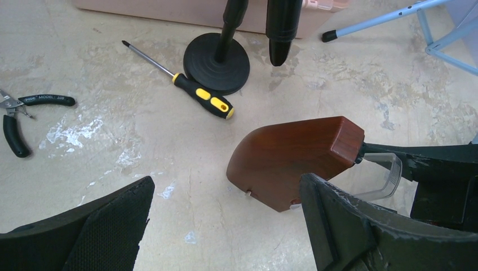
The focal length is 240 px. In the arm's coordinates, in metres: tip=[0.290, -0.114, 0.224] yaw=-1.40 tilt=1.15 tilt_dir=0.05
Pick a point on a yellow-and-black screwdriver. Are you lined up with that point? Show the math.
Yellow-and-black screwdriver: at (213, 101)
Where the gripper would land if lowered straight down: (197, 198)
Offset right in the picture ≈ 0.012 m
Offset up in the picture ≈ 0.135 m
Picture right, in the arm's axes = (cos(yaw), sin(yaw)) = (cos(-1.40), sin(-1.40)) = (0.170, -0.985)
Picture up, in the arm's axes = (-sin(yaw), cos(yaw)) = (0.985, 0.170)
Move = offset right × picture right + offset up × picture up = 0.012 × (0.170, -0.985) + 0.135 × (0.985, 0.170) = (0.135, 0.011) m
Target = tip + move = (0.290, -0.114) + (0.135, 0.011) = (0.425, -0.103) m
Length of the move = √(0.135² + 0.011²) = 0.135 m
Lined up (within 0.02 m)? 0.135 ≥ 0.02, so no
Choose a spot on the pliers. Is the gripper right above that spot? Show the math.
Pliers: at (44, 99)
Where the gripper would land if lowered straight down: (197, 198)
Offset right in the picture ≈ -0.207 m
Offset up in the picture ≈ 0.119 m
Picture right, in the arm's axes = (cos(yaw), sin(yaw)) = (cos(-1.40), sin(-1.40)) = (0.170, -0.985)
Picture up, in the arm's axes = (-sin(yaw), cos(yaw)) = (0.985, 0.170)
Move = offset right × picture right + offset up × picture up = -0.207 × (0.170, -0.985) + 0.119 × (0.985, 0.170) = (0.082, 0.224) m
Target = tip + move = (0.290, -0.114) + (0.082, 0.224) = (0.372, 0.110) m
Length of the move = √(0.082² + 0.224²) = 0.239 m
Lined up (within 0.02 m)? 0.239 ≥ 0.02, so no
